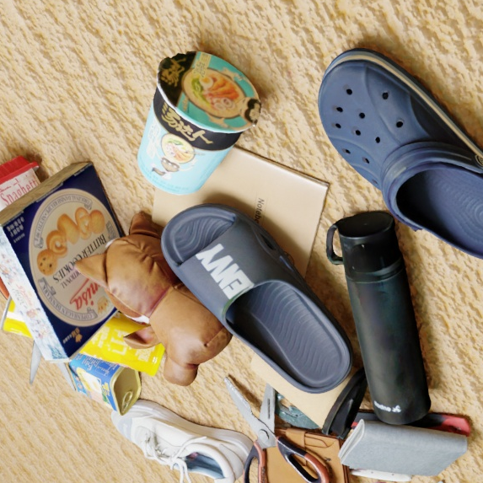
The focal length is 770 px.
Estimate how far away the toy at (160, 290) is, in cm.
94.0
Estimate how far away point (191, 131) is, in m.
0.745
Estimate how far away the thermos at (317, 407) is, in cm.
94.4
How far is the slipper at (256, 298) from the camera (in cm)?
85.4
